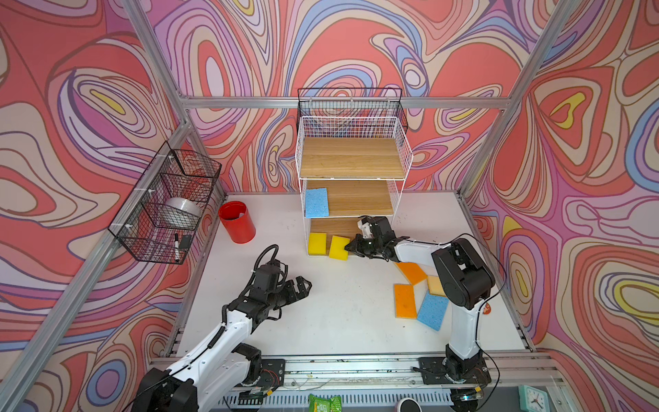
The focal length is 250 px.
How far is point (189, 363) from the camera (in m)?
0.44
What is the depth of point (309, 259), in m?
1.00
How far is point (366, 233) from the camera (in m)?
0.93
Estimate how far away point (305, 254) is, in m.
1.00
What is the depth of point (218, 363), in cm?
49.2
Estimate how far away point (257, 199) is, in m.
1.28
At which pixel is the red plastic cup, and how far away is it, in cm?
(236, 219), 94.0 cm
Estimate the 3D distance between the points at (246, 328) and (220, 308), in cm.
7.9
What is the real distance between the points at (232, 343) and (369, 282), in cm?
54.1
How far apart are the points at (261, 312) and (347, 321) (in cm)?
34.8
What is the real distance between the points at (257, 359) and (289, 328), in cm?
18.5
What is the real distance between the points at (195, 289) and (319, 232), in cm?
50.9
